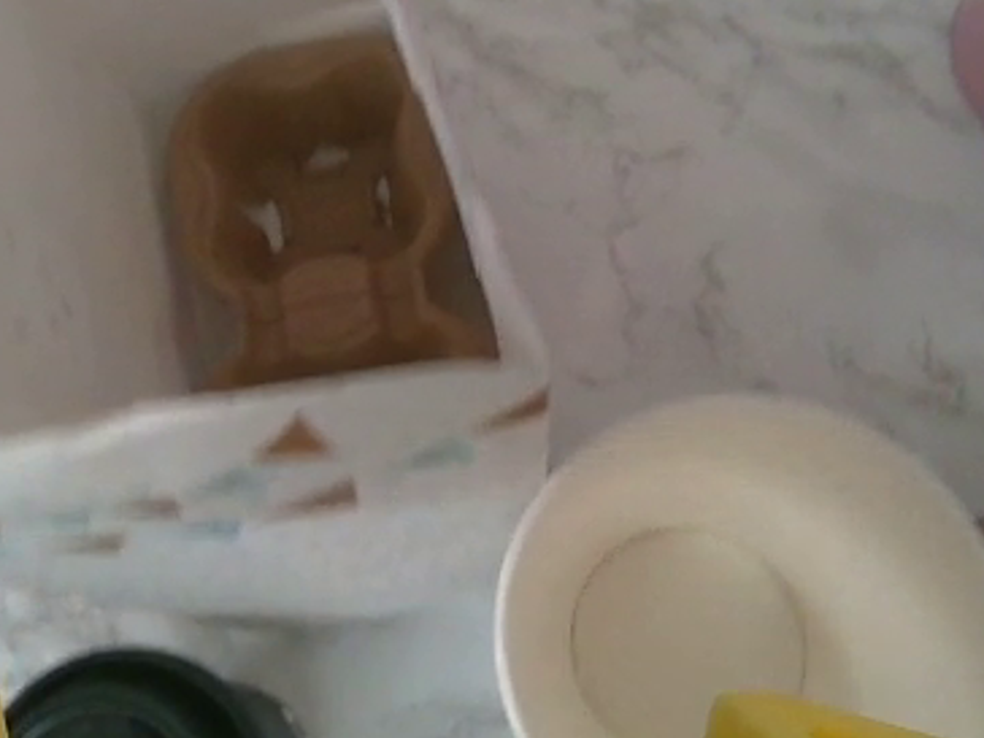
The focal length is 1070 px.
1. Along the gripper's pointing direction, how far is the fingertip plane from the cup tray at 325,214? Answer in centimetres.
33.9
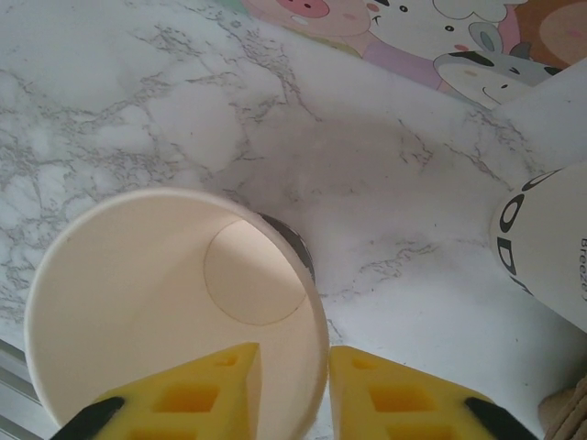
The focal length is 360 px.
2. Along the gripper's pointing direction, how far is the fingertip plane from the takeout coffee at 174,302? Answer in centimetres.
6.5
